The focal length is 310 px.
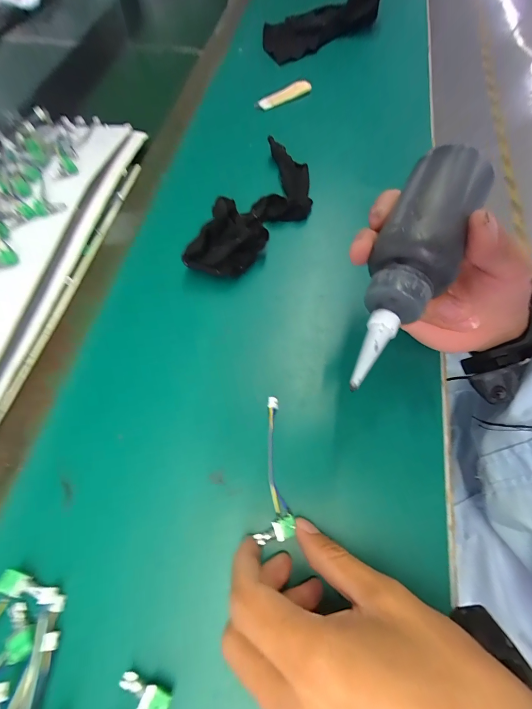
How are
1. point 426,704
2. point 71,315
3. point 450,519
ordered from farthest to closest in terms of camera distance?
1. point 71,315
2. point 450,519
3. point 426,704

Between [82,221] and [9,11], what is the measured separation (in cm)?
59.0

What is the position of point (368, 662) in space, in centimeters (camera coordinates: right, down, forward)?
(4.0, 12.1, 12.0)

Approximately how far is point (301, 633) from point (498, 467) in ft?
0.790

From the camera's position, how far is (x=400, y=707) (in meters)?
0.112

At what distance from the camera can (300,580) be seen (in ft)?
0.632

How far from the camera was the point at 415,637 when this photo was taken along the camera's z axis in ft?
0.438

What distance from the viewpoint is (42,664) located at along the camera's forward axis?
0.176m

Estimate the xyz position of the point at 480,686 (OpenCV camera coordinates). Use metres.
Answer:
(0.085, 0.132, 0.122)

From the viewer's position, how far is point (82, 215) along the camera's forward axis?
0.328m

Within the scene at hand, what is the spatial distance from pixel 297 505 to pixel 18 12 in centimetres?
92.7

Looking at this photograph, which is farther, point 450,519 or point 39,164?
point 39,164

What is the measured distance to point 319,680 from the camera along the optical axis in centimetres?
11.8

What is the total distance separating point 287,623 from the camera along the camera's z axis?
0.134 meters

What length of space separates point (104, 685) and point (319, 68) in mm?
689

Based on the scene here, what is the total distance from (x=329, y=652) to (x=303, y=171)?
384 mm

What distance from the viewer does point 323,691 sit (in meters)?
0.116

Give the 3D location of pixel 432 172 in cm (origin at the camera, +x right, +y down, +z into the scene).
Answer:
(9.8, -10.8, 18.2)

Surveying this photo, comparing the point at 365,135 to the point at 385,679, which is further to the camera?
the point at 365,135

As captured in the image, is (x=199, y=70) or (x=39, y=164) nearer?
(x=39, y=164)

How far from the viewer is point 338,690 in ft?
0.377

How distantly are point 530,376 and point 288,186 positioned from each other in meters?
0.290

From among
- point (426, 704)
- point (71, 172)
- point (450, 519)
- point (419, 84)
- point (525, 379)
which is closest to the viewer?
point (426, 704)
